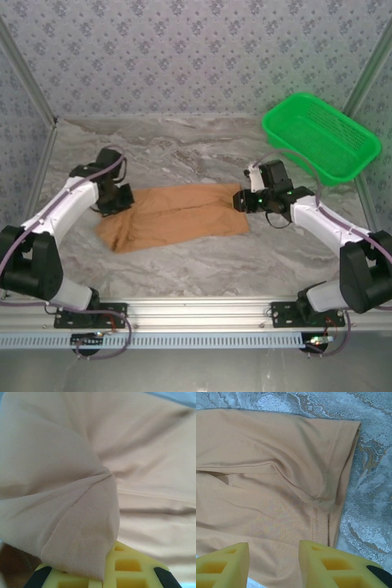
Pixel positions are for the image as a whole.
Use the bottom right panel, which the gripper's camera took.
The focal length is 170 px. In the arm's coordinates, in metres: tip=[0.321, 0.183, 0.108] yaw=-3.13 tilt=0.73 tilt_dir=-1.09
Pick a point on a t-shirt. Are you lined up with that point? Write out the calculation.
T-shirt: pixel (262, 486)
Where the gripper would land if lowered vertically: (305, 534)
Offset right in the image ~ -0.048 m
Offset up in the image ~ 0.057 m
Image right, in the arm's axes = (cos(yaw), sin(yaw)) = (cos(-3.13), sin(-3.13)) = (-1.000, -0.012)
Image up, in the arm's axes = (-sin(yaw), cos(yaw)) = (0.012, -1.000)
Move = offset right * image right + offset up * image up = -0.048 * (-1.000, -0.012) + 0.057 * (0.012, -1.000) = (0.049, -0.056) m
Goal = tip + move = (0.321, 0.183) + (0.049, -0.056) = (0.370, 0.127) m
Length of the move = sqrt(0.049**2 + (-0.056)**2) = 0.074 m
Lined up (within 0.02 m)? 0.074 >= 0.02, so no
